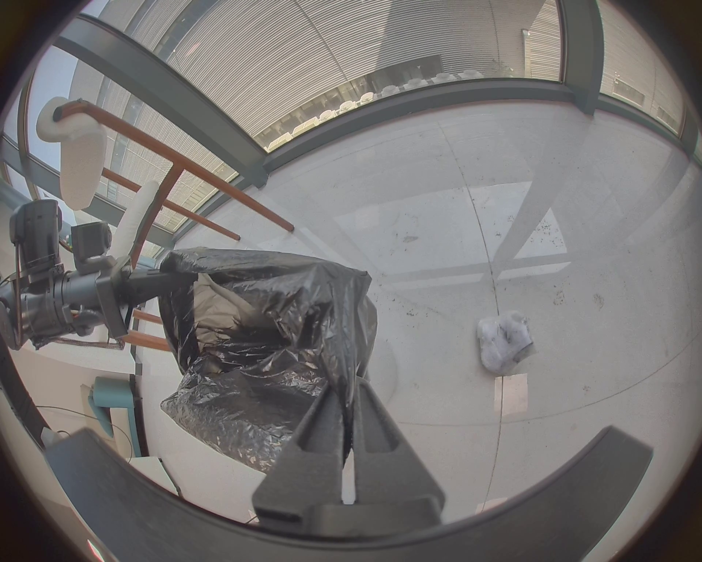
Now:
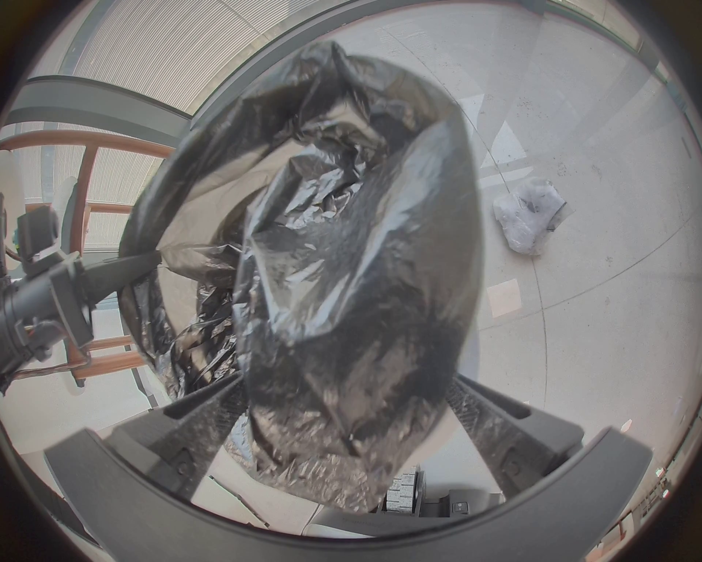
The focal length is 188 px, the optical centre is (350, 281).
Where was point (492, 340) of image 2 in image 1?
[446, 436]
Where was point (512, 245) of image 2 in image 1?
[484, 363]
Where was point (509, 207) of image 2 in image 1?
[489, 331]
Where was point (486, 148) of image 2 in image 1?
[491, 272]
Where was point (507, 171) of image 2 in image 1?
[503, 295]
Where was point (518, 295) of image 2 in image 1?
[479, 405]
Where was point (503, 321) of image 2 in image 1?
[460, 423]
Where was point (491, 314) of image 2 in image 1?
[451, 414]
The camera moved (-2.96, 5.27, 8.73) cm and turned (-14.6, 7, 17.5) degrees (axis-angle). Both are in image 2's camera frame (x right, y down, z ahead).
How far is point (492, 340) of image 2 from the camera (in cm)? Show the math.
Same point in image 1: (446, 436)
Lens distortion: too large to triangulate
Depth by eye ≈ 27.0 cm
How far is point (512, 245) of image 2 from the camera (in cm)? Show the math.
Same point in image 1: (484, 363)
Lens distortion: too large to triangulate
Depth by eye ≈ 23.5 cm
